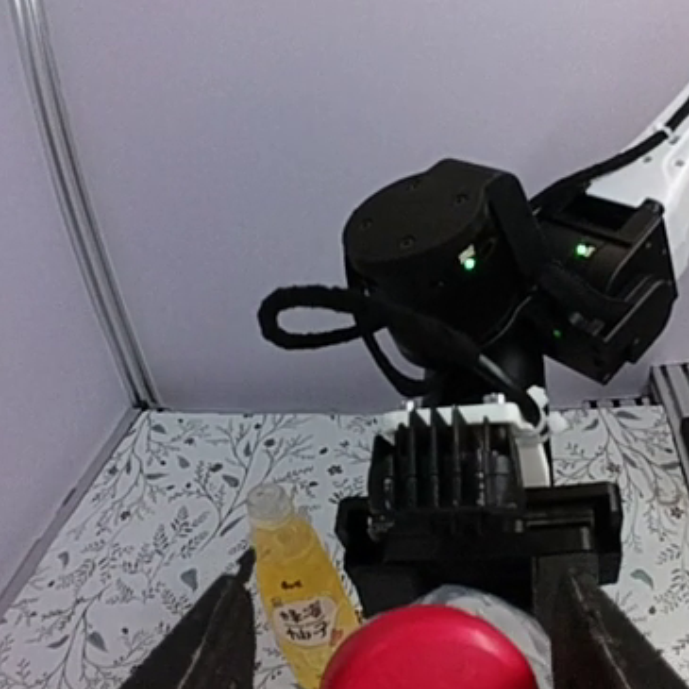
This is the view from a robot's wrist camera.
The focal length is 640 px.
- Which statement about distance from the camera is true: the yellow-liquid bottle @ <308, 608> is nearer or the red cap @ <427, 672> is nearer? Answer in JSON.
- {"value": "the red cap is nearer"}
- If my eyes are on the yellow-liquid bottle @ <308, 608> and I'm where the camera is, should I glance left or right to spot the red cap @ <427, 672>? Answer in JSON.
- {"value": "right"}
- To shift a zoomed-in viewing window from the red cap @ <427, 672> over to the yellow-liquid bottle @ <308, 608>, would the window move left or right? Answer in JSON.
- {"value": "left"}
